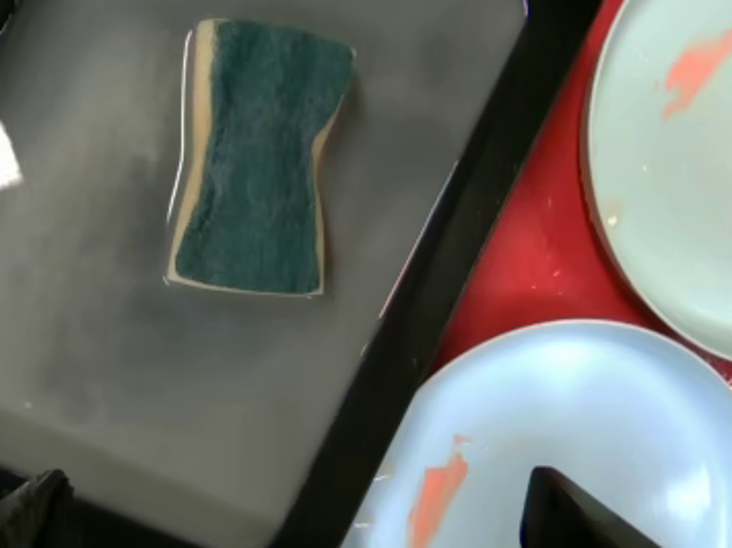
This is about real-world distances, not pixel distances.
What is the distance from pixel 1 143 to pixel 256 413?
135 millimetres

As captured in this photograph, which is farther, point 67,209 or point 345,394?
point 345,394

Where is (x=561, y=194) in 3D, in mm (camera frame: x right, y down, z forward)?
(78, -32, 277)

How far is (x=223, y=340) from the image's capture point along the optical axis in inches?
9.74

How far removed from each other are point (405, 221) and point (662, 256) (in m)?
0.11

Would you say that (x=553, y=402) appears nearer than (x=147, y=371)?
No

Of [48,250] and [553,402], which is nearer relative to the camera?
[48,250]

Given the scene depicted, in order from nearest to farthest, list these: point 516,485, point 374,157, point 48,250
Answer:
point 48,250
point 374,157
point 516,485

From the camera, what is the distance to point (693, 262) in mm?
293

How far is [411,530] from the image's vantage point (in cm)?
26.9

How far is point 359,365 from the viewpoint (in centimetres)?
26.0

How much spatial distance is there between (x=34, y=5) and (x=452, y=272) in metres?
0.17

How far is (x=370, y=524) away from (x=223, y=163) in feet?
0.49

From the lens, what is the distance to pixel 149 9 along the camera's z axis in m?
0.23

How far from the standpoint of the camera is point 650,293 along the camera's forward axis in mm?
284

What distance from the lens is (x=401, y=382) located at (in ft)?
0.79

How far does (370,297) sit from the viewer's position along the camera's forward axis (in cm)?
26.0

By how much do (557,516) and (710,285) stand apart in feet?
0.80

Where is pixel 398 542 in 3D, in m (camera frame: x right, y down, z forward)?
(0.012, 0.107, 0.268)

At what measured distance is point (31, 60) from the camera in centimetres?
22.4

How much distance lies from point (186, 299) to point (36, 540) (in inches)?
6.64

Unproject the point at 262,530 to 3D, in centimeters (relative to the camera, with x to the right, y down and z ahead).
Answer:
(-4.0, 9.9, 25.6)

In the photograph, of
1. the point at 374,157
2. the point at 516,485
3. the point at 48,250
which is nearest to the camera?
the point at 48,250
